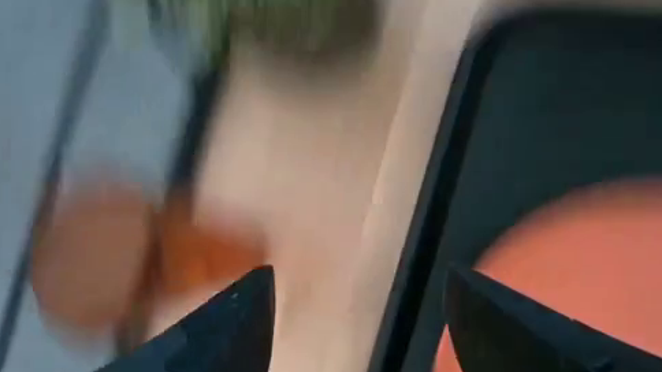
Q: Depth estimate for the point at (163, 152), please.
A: 41.8 centimetres
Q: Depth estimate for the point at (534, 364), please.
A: 6.8 centimetres
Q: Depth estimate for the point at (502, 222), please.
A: 32.3 centimetres
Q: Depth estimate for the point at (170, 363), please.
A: 5.9 centimetres
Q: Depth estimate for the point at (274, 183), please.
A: 38.0 centimetres
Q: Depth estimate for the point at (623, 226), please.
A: 29.9 centimetres
